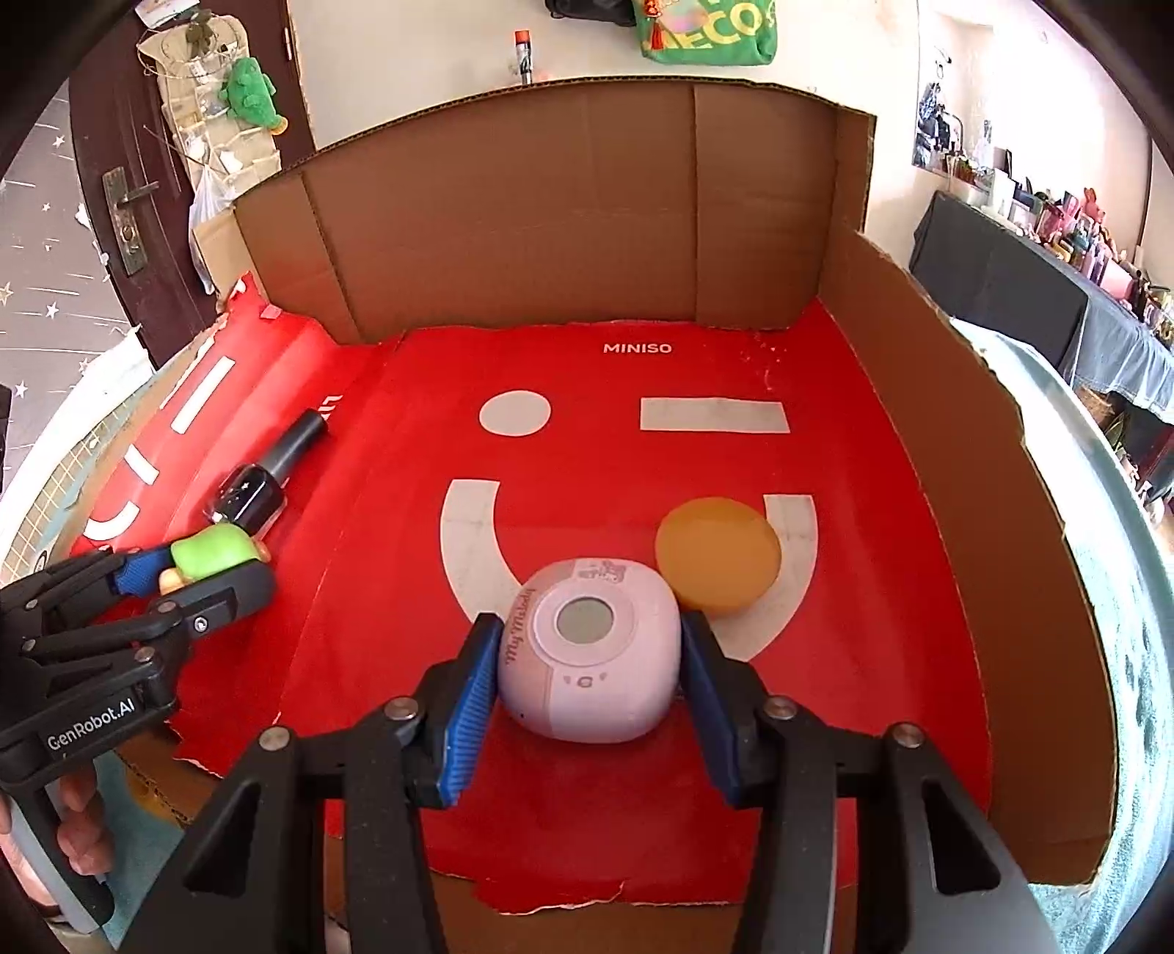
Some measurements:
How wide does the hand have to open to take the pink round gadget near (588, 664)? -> About 4.3 cm.
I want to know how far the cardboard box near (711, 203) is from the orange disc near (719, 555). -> About 16.6 cm.
